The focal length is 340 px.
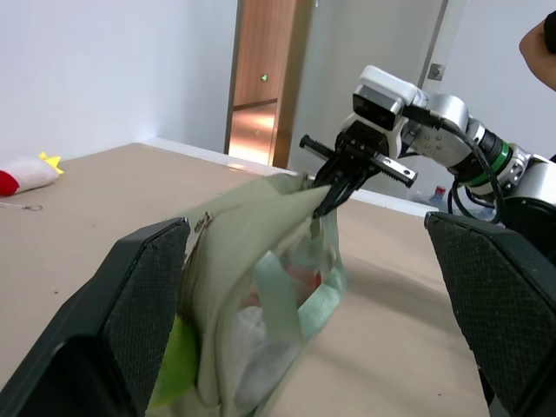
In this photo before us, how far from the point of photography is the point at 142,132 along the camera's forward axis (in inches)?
36.30

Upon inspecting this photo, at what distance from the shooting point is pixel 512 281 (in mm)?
65

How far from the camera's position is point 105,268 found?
0.225 feet

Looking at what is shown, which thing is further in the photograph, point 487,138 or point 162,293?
point 487,138

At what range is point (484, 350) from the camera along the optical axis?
0.075m

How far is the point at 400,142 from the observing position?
0.358 m

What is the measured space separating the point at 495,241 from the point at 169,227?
7.6cm

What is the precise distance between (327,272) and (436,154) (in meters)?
0.180

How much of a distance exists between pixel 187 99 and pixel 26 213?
654 mm

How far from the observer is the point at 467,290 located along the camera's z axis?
0.081m

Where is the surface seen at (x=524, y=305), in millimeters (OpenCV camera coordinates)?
(45, 18, 62)

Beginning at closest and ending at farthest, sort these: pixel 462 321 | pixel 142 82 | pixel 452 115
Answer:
pixel 462 321
pixel 452 115
pixel 142 82

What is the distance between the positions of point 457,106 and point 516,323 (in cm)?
33.7

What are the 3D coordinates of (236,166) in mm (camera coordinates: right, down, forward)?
(-108, -105, 852)

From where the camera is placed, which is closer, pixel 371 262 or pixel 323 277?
pixel 323 277

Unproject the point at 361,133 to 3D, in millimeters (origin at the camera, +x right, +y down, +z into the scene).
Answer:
(80, -74, 336)

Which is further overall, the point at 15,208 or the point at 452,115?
the point at 15,208

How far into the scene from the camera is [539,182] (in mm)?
372

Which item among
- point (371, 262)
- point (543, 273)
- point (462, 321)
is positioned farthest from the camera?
point (371, 262)

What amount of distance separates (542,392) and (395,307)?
0.383m

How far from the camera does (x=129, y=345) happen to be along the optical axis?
6.3cm

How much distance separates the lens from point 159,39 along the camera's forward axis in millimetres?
884
